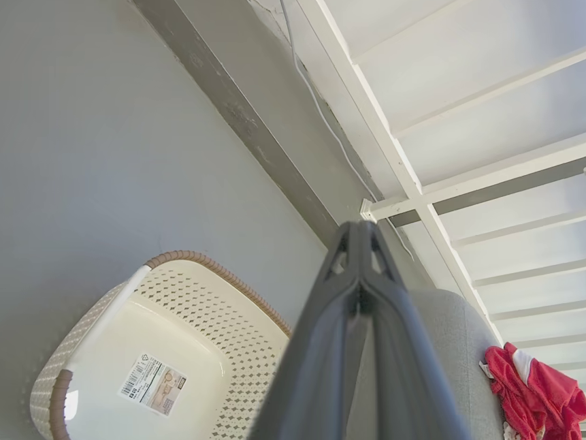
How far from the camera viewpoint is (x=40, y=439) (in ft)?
1.246

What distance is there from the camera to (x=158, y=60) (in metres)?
0.641

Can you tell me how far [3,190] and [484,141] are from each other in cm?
108.4

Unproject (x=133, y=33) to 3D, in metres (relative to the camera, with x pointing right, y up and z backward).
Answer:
(-0.279, 0.329, -0.614)

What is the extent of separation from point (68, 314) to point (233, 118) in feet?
1.505

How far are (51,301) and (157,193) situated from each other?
0.209m

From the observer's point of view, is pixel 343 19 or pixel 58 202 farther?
pixel 343 19

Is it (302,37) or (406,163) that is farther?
(302,37)

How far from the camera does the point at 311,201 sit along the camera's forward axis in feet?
2.630

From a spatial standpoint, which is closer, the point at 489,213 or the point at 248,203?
the point at 248,203

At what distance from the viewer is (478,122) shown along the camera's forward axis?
91.1 cm

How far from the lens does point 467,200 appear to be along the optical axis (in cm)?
102.6

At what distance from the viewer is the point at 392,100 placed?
3.166 ft

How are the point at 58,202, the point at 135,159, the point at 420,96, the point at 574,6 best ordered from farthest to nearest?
the point at 420,96
the point at 574,6
the point at 135,159
the point at 58,202

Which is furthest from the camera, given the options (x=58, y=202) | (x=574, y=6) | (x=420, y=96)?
(x=420, y=96)

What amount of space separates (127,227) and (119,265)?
0.191ft

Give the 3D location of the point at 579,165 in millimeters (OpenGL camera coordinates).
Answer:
(817, 157, -817)

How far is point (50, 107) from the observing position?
0.483 meters

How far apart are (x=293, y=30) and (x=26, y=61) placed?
0.648 metres

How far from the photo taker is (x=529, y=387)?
0.518 metres

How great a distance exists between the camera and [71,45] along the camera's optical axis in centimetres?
52.6

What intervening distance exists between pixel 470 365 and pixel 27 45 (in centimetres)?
85.2

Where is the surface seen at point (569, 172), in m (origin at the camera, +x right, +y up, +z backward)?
(0.809, 0.139, -0.846)
